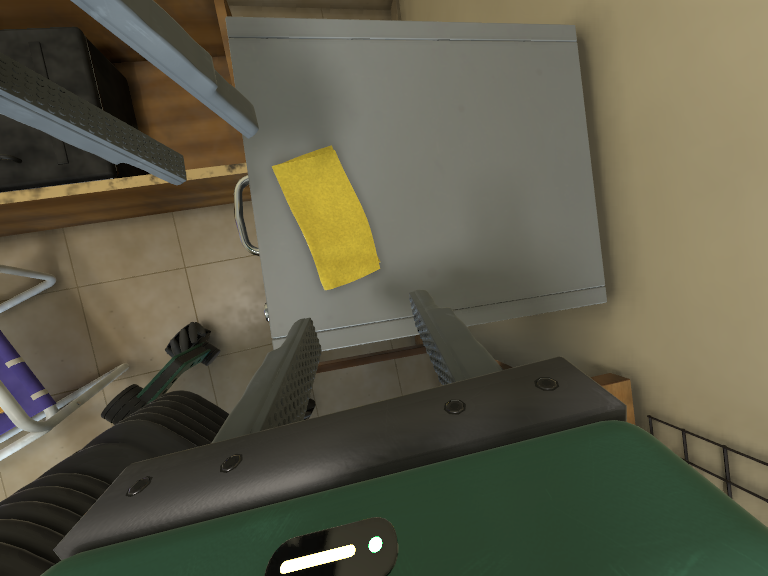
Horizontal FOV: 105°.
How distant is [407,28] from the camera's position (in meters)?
0.339

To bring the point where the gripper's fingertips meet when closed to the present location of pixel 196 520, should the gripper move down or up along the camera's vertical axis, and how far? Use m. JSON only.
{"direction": "down", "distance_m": 0.022}

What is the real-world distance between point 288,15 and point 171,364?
1188mm

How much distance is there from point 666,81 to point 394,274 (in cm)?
34.3

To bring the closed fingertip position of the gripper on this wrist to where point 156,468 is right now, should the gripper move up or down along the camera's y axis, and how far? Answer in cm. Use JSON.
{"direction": "down", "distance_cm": 2.1}

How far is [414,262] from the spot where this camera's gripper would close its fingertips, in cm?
17.2

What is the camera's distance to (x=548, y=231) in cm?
37.2

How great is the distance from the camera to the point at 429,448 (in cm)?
5.6

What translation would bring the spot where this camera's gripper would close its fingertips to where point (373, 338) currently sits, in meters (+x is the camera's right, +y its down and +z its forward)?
(0.000, 0.036, 0.149)

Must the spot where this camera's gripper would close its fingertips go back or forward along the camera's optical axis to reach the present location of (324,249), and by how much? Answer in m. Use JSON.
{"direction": "forward", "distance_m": 0.133}

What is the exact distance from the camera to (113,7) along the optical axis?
12.6 cm

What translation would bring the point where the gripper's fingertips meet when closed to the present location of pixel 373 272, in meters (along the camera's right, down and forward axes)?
(0.000, -0.039, 0.149)

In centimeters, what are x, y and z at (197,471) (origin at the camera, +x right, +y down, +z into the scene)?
(-4.1, 4.0, 6.5)

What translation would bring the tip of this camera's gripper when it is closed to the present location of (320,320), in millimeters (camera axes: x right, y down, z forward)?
(-57, 14, 138)

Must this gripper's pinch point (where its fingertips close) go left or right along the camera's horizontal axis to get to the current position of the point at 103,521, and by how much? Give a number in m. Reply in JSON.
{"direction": "left", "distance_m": 0.043}

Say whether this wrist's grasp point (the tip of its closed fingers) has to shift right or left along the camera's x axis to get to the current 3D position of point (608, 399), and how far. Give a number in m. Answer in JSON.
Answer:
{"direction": "right", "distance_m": 0.055}

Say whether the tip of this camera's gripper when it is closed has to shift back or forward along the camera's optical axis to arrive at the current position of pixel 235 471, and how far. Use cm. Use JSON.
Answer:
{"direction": "back", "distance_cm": 12.2}

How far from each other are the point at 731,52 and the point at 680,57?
0.042m

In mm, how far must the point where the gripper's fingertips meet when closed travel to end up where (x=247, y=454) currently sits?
120

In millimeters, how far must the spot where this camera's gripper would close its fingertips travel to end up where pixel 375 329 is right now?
151
